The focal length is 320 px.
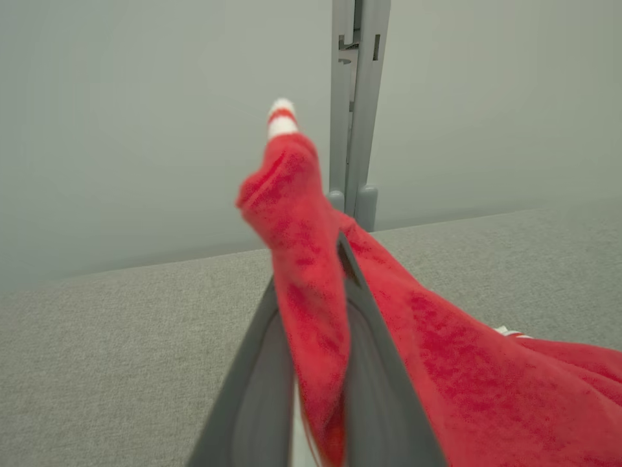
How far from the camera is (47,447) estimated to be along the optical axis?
17.7 cm

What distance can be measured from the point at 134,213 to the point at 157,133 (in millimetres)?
165

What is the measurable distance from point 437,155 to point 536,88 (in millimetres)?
194

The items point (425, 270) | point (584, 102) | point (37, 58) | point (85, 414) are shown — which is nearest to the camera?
point (85, 414)

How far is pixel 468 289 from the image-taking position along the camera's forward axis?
26.3cm

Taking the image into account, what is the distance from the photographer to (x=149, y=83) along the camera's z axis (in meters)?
0.413

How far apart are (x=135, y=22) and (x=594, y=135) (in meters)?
0.826

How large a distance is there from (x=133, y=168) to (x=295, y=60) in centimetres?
30.2

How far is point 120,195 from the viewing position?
0.517m

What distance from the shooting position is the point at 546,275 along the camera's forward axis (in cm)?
27.3

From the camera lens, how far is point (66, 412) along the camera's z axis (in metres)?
0.191

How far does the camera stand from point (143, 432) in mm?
183

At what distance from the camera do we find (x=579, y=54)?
1.606ft

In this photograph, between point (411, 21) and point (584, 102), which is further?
point (584, 102)

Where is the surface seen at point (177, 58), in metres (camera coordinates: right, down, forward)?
(-0.177, -0.231, 0.399)

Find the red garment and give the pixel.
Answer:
(476, 370)

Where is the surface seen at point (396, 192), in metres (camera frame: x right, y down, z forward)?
(0.170, -0.081, 0.621)
